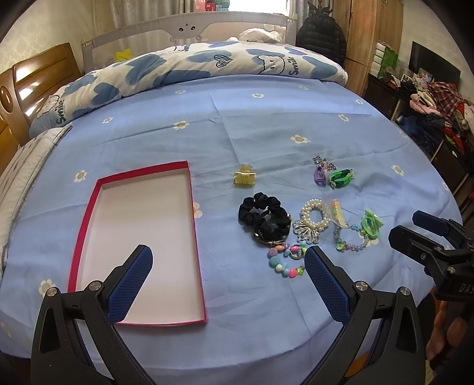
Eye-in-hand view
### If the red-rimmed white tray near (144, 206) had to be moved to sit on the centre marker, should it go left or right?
right

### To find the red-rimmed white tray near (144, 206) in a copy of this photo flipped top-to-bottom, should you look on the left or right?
left

